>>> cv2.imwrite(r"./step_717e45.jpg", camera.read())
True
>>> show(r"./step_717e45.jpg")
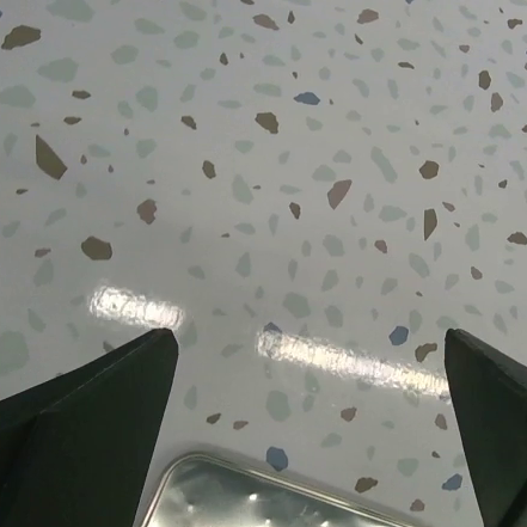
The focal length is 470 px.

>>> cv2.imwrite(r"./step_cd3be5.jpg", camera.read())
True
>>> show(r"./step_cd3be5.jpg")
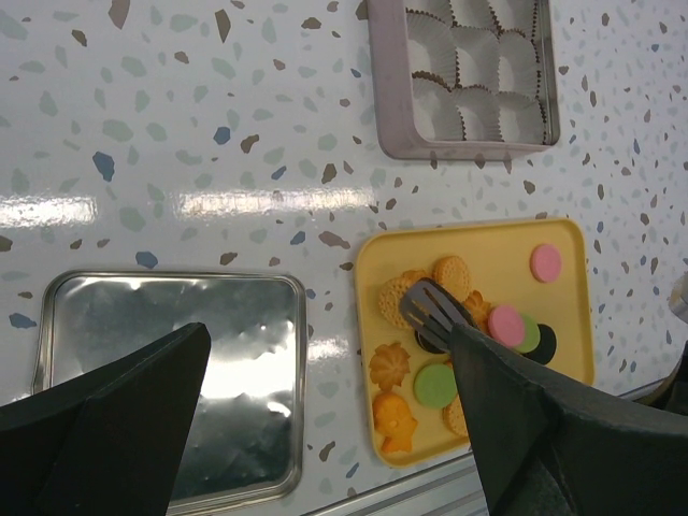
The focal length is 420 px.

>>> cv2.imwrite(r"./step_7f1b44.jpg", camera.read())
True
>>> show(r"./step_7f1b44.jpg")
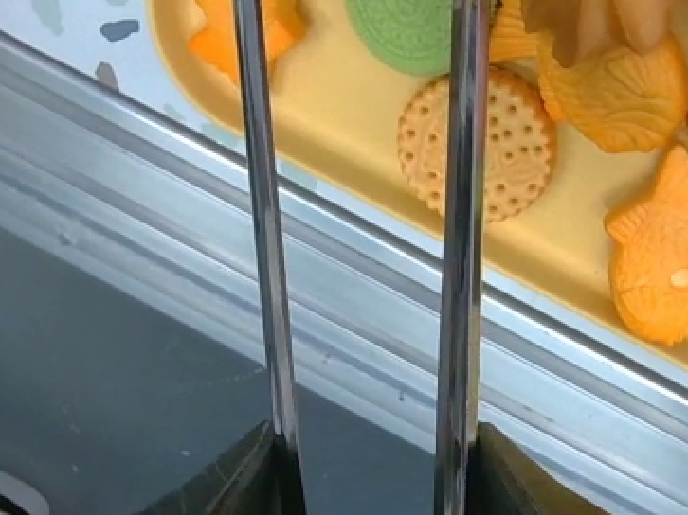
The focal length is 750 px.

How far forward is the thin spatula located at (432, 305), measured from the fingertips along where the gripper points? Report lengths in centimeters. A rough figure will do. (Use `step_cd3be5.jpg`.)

14 cm

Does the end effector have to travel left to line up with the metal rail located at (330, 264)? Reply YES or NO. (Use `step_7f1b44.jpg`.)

YES

